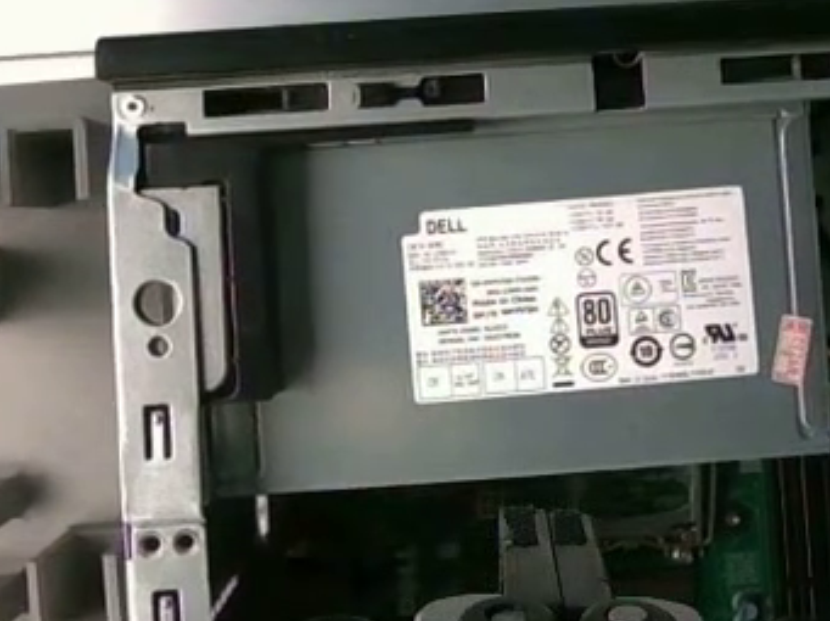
Would the white sticker @ (599, 291) make it through a 2.4 centimetres-wide passage? No
What depth would a depth sensor at the camera report for the white sticker @ (599, 291), in cm? A rough figure will do. Don't use digits. Twenty-two centimetres
How big is the white sticker @ (599, 291) along its longest side, in cm? A rough figure will do. Don't use digits. Eight centimetres
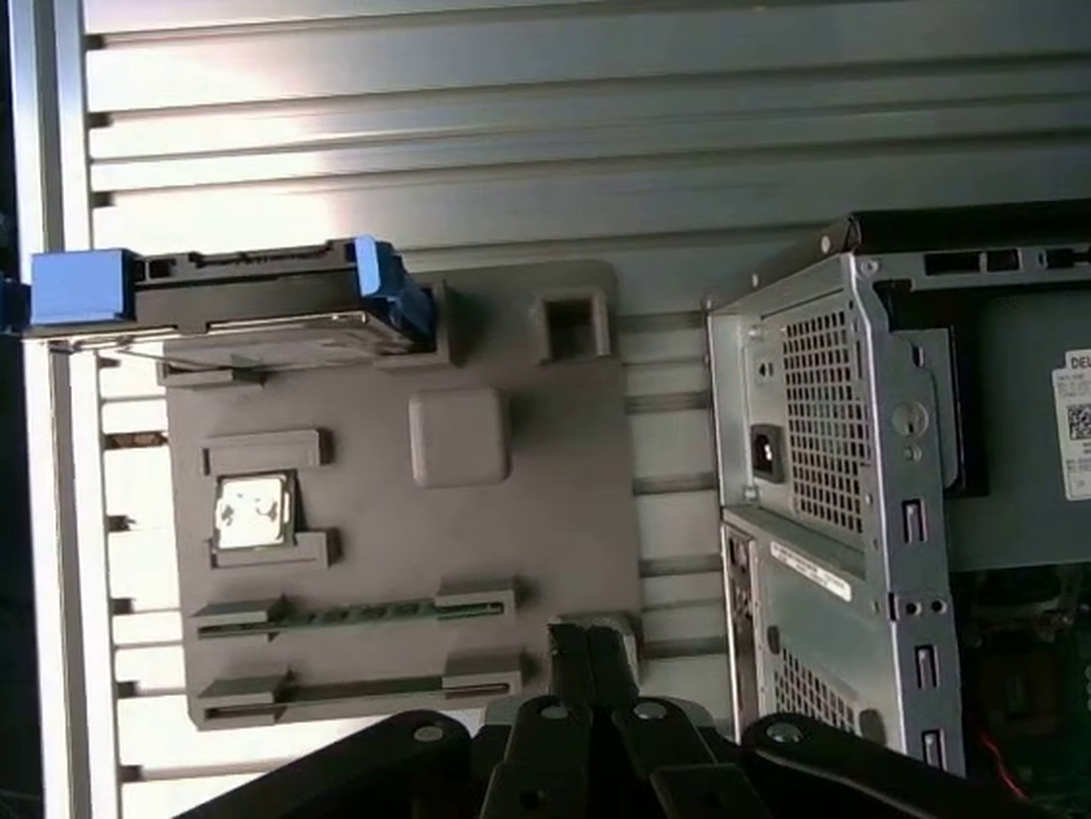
Would the processor chip make it through a 1 centimetre-wide passage? No
What depth would a depth sensor at the camera report for the processor chip, in cm? A rough figure will do. Don't use digits. Thirty-five centimetres
